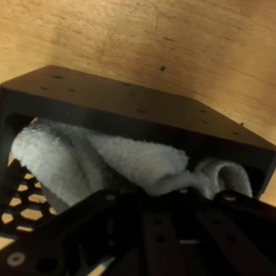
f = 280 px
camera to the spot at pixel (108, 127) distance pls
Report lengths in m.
Around 0.132 meters.
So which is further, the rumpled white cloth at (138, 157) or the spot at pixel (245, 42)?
That would be the spot at pixel (245, 42).
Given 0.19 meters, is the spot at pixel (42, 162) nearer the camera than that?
yes
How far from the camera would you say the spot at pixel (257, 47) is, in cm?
I'd estimate 25.8 centimeters.
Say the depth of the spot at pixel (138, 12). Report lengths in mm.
Estimated at 236 millimeters.
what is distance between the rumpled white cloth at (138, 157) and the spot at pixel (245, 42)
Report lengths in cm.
The distance is about 17.7 centimeters.
